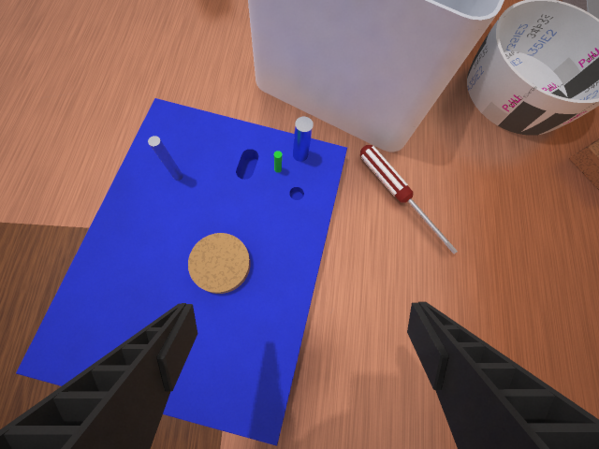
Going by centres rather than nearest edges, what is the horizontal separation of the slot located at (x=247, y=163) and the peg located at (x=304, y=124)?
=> 0.042 metres
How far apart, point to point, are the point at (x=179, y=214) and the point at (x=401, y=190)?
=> 0.171 metres
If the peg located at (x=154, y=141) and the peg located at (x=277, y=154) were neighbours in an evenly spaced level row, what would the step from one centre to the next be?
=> 0.076 metres
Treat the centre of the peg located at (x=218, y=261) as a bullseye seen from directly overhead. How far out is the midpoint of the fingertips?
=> 0.062 metres
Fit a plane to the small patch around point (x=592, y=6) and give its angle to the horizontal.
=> 1°
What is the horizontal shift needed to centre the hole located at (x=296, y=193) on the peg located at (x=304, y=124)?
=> 0.034 metres
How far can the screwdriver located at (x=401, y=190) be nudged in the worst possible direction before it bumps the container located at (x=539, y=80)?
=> 0.112 metres
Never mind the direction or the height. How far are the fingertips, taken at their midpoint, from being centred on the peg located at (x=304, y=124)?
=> 0.126 metres
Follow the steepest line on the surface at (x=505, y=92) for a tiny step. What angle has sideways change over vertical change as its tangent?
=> 3°
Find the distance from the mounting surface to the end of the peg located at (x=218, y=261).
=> 0.009 metres
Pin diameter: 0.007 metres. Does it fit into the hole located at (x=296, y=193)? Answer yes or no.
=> Yes
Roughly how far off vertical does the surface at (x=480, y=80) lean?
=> 7°
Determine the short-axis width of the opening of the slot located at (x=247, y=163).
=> 0.013 metres
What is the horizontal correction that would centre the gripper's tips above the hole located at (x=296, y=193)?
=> 0.092 metres
